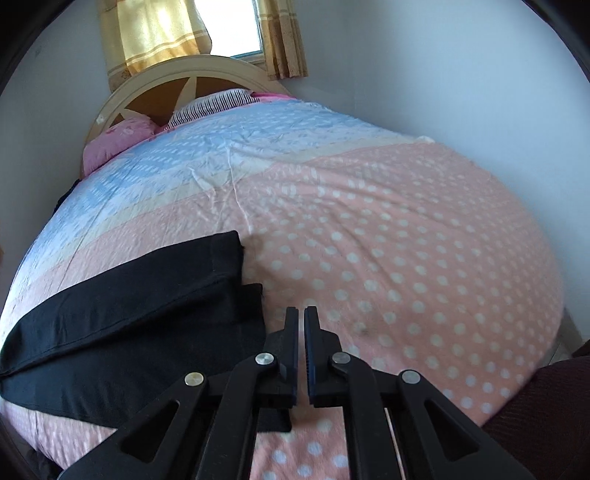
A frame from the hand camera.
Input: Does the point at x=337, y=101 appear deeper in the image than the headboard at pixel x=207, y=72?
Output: Yes
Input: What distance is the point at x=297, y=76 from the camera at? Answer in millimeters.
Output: 1383 mm
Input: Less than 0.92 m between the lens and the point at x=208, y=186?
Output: Yes
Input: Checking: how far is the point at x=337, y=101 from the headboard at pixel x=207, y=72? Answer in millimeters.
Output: 1122 mm
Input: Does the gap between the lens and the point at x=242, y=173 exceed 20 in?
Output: No
